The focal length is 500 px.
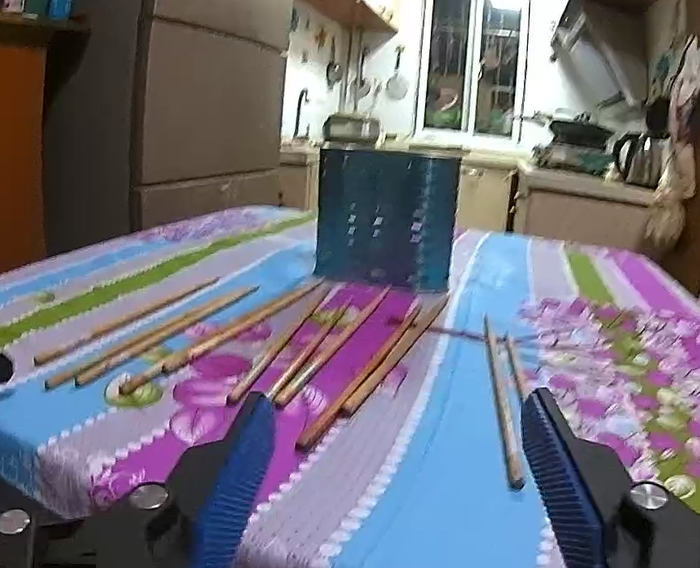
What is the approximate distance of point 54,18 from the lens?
32.05 inches

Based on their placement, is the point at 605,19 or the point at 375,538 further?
the point at 605,19

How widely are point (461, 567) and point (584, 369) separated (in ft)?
0.711

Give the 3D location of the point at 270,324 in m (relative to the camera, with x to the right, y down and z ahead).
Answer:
(-0.065, 0.033, 0.401)

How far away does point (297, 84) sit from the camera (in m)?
2.790

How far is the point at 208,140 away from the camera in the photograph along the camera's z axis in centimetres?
109.9

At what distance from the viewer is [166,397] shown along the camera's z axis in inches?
10.85

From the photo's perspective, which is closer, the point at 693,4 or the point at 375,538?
the point at 375,538

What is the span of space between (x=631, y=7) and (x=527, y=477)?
2.414m

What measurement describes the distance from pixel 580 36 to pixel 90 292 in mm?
2601

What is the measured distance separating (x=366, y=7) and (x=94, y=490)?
2986mm

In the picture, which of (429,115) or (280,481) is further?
(429,115)

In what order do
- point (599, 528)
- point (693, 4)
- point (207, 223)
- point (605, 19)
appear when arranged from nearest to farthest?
point (599, 528) → point (207, 223) → point (693, 4) → point (605, 19)

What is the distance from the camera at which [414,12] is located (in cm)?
323.3

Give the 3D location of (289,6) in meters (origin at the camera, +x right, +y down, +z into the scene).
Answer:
(-0.189, -0.799, 1.277)

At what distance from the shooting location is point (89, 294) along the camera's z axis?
431mm

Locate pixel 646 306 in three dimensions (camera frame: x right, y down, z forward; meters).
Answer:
(0.322, 0.027, 0.477)

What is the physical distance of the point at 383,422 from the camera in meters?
0.266

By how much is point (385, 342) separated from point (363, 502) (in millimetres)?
177

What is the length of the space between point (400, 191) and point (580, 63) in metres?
2.543

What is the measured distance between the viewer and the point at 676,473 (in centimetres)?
20.7

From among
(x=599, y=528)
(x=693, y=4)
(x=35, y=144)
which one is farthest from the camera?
(x=693, y=4)

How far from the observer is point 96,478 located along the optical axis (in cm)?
19.7
